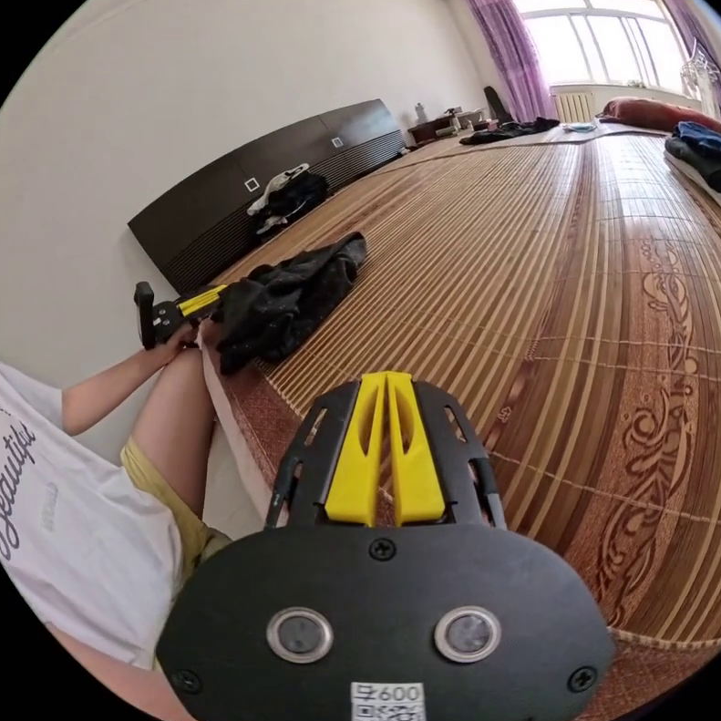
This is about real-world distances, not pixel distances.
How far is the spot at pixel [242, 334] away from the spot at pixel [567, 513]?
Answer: 39.2 cm
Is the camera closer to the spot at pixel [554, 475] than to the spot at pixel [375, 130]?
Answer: Yep
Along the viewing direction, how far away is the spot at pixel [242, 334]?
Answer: 34.2 cm
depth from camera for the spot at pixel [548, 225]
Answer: 25.8 cm
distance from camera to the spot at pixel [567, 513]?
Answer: 9.9 cm
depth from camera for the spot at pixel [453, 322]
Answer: 23.9 cm
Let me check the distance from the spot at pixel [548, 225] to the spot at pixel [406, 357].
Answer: 27.7 cm
